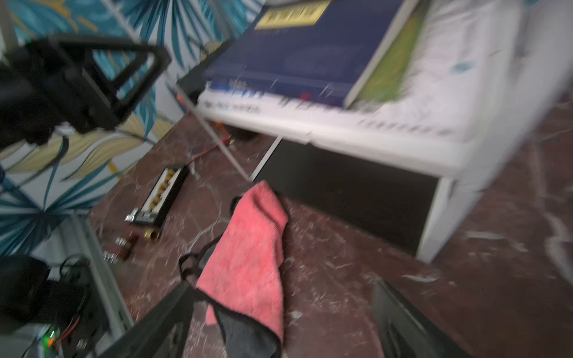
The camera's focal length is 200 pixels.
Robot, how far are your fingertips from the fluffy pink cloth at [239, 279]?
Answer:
About 0.212 m.
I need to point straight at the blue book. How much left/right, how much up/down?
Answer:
0.023 m right; 0.099 m up.
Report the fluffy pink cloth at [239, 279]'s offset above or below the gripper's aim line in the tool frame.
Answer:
0.158 m down.
